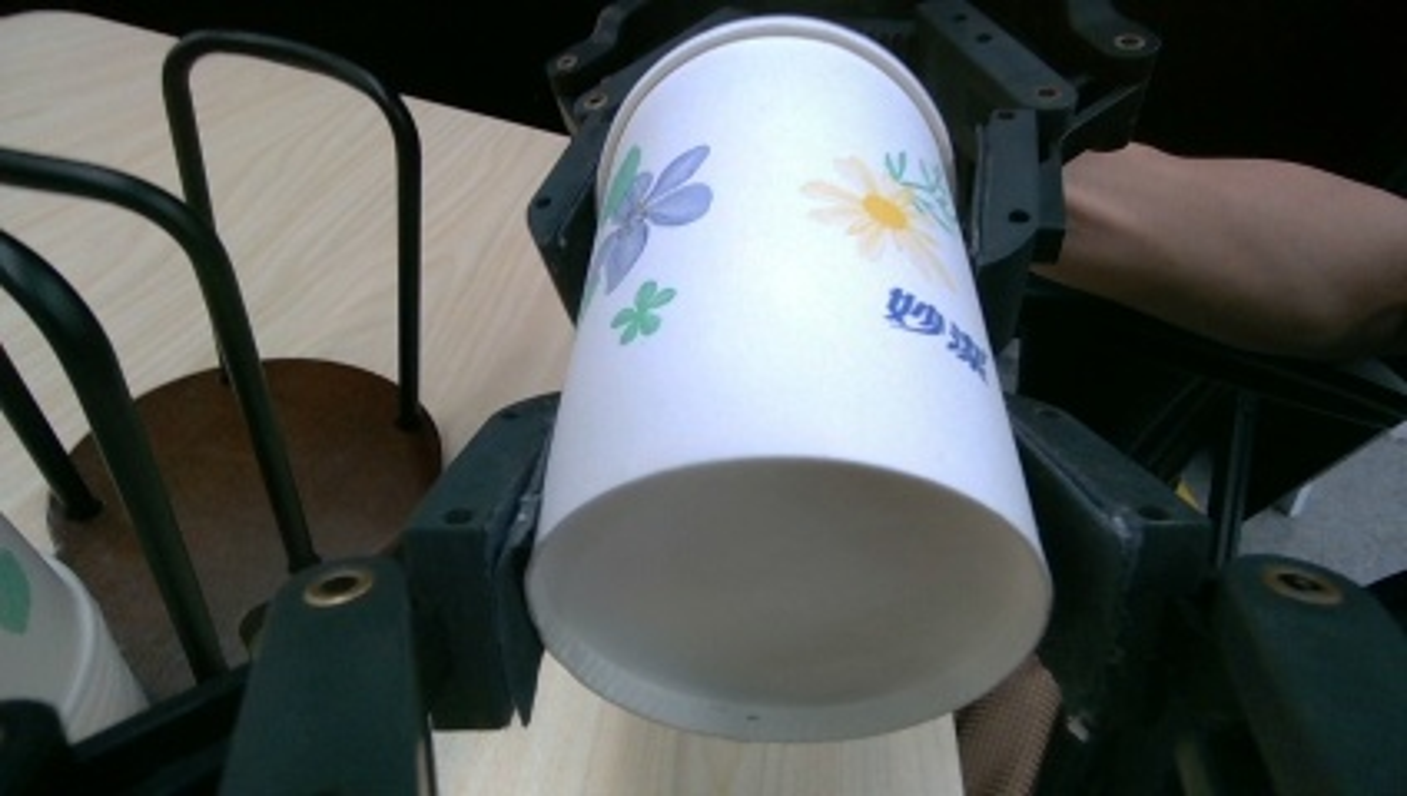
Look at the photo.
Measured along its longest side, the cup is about 100 mm.
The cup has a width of 49 mm.
